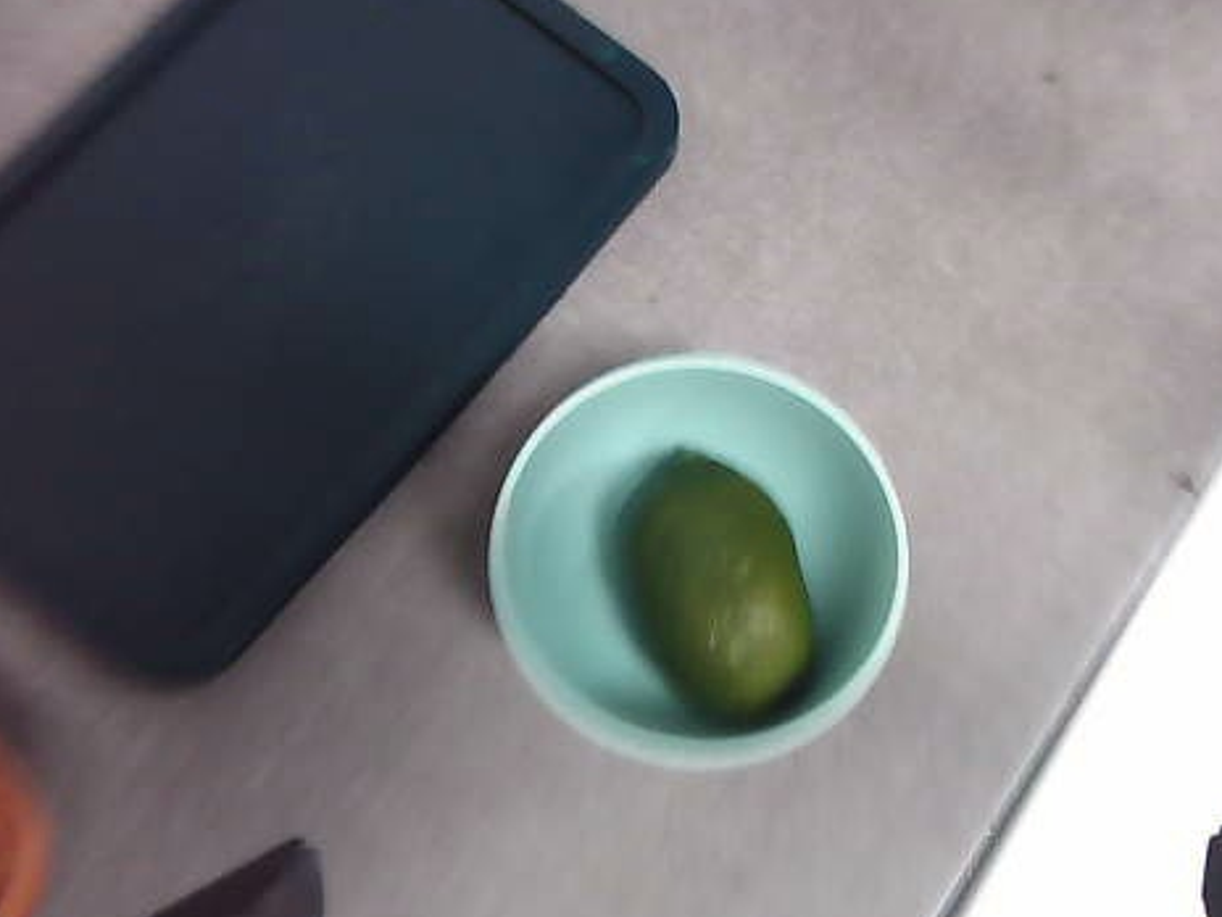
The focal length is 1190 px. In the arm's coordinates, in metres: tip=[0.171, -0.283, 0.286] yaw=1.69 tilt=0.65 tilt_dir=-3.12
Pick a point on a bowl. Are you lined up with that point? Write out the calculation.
Bowl: at (844, 578)
Spot straight below the gripper: (709, 909)
Offset right in the picture ≈ 0.040 m
Offset up in the picture ≈ 0.097 m
Picture right, in the arm's axes = (cos(yaw), sin(yaw)) = (cos(1.69), sin(1.69)) = (-0.119, 0.993)
Picture up, in the arm's axes = (-sin(yaw), cos(yaw)) = (-0.993, -0.119)
Move = offset right * picture right + offset up * picture up = 0.040 * (-0.119, 0.993) + 0.097 * (-0.993, -0.119) = (-0.101, 0.028) m
New position = tip + move = (0.171, -0.283) + (-0.101, 0.028) = (0.070, -0.255) m
Distance to move = sqrt((-0.101)^2 + 0.028^2) = 0.105 m
Lined up (within 0.02 m)? 0.105 >= 0.02, so no
